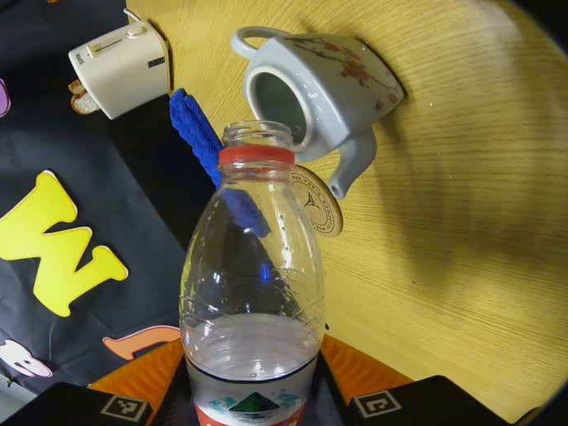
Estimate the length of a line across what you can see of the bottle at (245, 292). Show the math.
Physical size ≈ 5.1 cm
Edges: (180, 292), (324, 292)
Size in pixels = 324 − 180 = 144 px
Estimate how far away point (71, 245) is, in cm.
49.0
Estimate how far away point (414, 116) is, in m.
0.117
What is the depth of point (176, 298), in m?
0.600
